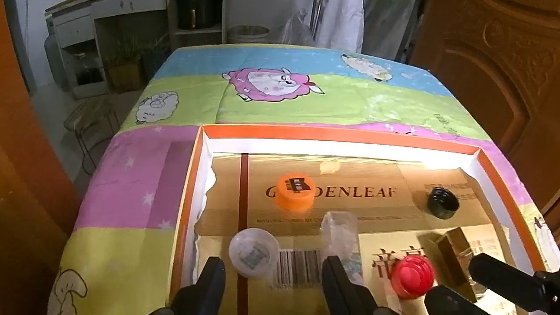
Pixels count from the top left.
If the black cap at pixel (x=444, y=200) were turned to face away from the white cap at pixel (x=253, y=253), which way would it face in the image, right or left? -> right
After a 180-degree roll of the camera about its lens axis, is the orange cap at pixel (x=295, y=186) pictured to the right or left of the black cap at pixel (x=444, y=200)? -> right
